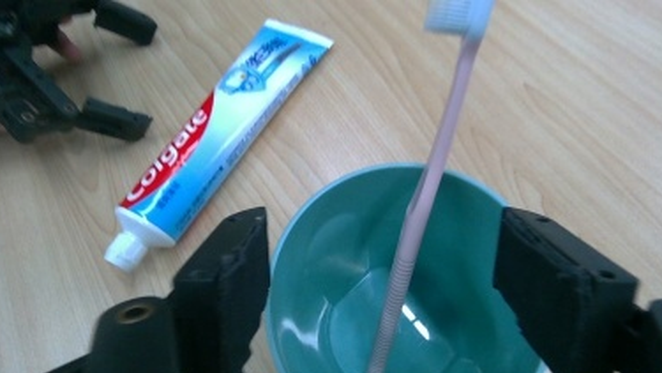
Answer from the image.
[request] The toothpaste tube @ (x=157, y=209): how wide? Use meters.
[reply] 0.038 m
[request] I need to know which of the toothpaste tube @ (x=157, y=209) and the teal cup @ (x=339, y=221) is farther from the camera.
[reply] the toothpaste tube
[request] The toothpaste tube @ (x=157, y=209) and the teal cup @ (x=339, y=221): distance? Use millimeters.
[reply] 118 mm
